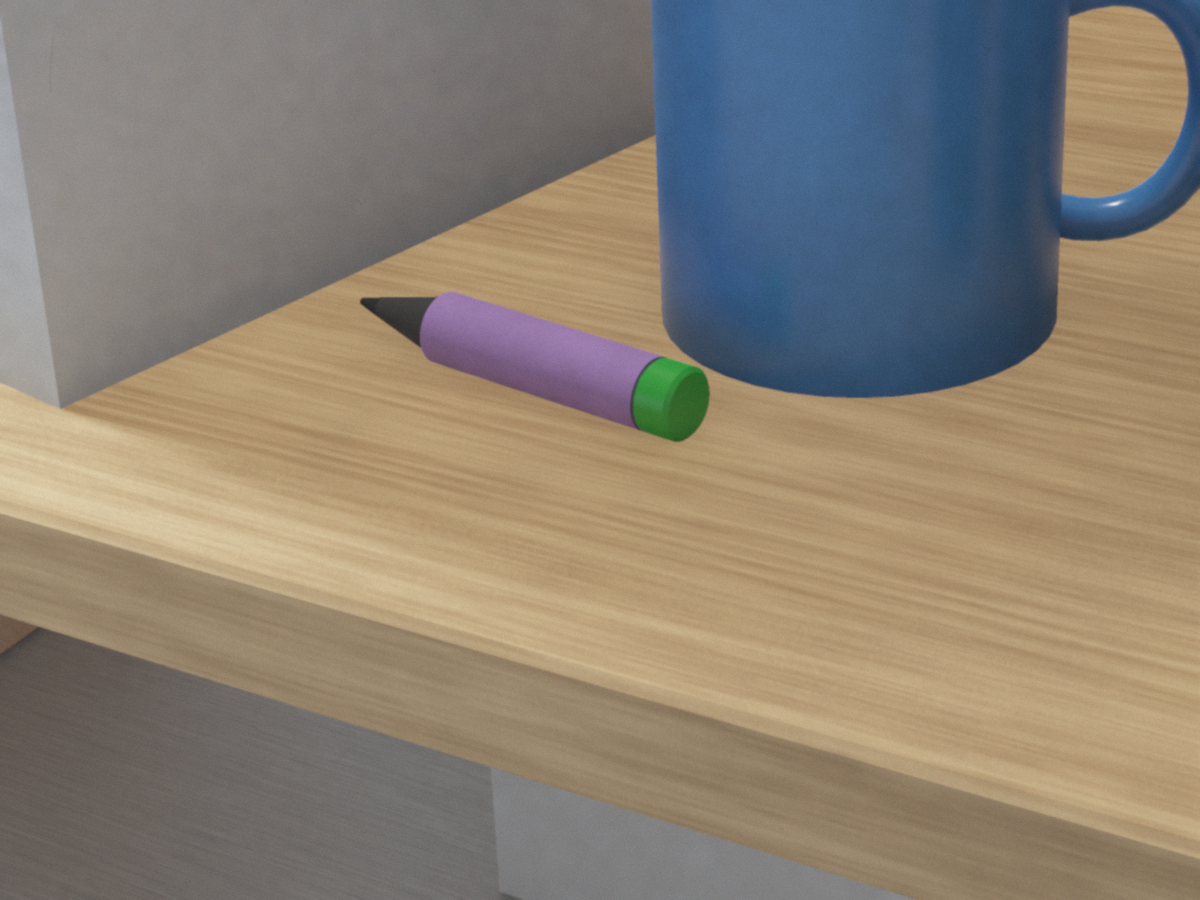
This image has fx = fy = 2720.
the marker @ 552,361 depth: 587 mm.
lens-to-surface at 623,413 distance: 578 mm.
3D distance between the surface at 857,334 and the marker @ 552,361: 66 mm.
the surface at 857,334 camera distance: 587 mm.
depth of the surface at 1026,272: 597 mm.
